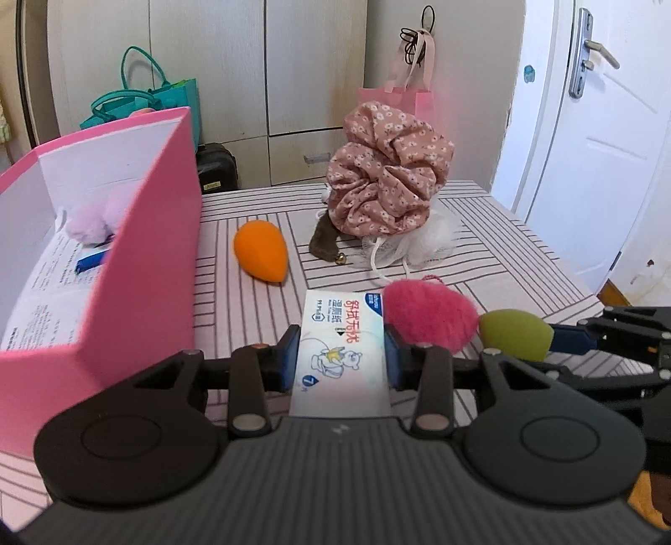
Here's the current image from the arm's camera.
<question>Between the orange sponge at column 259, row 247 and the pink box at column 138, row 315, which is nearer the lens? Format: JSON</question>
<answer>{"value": "pink box"}</answer>
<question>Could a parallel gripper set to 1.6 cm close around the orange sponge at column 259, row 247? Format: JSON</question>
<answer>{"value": false}</answer>
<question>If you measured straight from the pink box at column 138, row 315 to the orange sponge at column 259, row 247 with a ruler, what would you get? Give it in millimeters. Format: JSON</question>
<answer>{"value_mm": 125}</answer>
